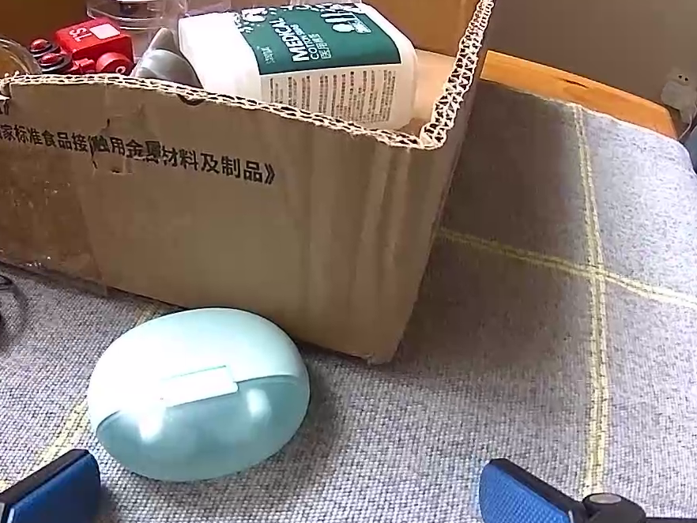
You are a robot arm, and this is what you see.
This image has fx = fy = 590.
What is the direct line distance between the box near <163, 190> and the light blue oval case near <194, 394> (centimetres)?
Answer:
5.4 cm
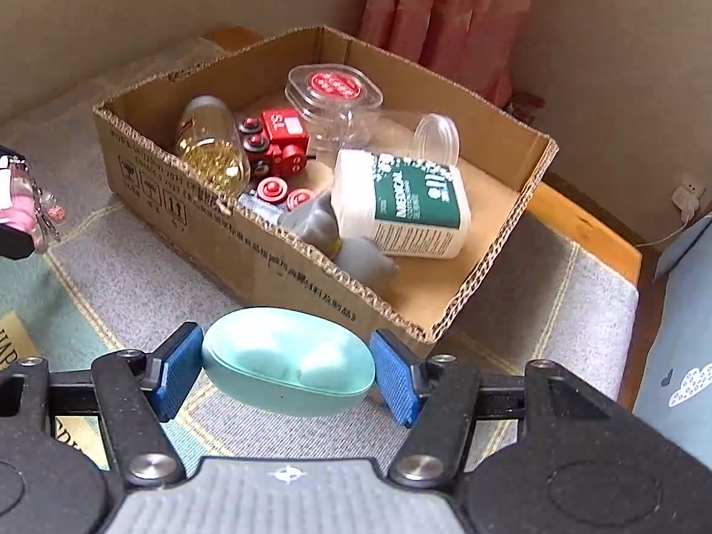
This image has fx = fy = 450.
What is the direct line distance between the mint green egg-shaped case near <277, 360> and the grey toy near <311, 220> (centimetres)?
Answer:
11.5 cm
